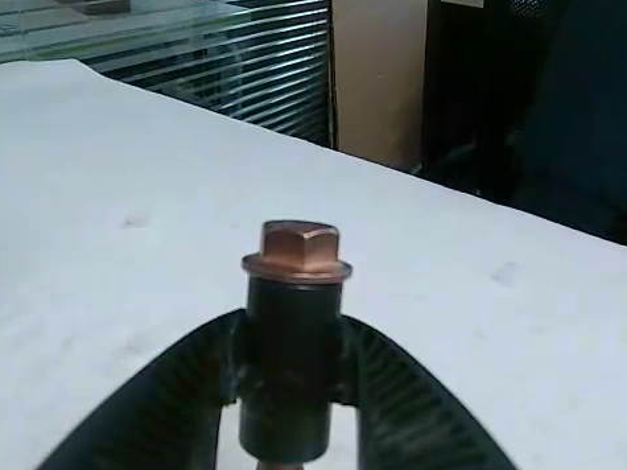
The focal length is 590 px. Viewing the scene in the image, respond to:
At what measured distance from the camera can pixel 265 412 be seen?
124mm

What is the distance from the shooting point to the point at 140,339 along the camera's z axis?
0.309m

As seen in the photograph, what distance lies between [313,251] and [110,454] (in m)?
0.053

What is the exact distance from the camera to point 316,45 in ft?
4.144

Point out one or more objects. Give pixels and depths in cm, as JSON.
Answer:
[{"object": "copper bolt", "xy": [297, 251], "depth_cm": 12.0}, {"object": "black sleeve", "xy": [292, 369], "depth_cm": 12.1}]

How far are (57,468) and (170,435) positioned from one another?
0.016 meters

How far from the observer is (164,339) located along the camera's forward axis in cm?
31.0

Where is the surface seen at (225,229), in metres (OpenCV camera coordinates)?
(-0.060, -0.004, 0.406)

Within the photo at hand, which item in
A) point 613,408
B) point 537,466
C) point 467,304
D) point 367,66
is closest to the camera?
point 537,466

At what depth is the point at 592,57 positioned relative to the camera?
0.457 metres

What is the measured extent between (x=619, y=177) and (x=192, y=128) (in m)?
0.369

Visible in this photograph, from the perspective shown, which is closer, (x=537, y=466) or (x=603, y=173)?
(x=537, y=466)

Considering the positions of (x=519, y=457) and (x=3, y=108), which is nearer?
(x=519, y=457)

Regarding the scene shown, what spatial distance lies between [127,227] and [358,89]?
1.006 meters

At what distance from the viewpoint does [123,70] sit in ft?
3.132

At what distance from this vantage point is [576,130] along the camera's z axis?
475mm

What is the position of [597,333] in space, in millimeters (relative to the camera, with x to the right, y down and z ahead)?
(162, 56, 340)

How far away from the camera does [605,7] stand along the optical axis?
446 millimetres
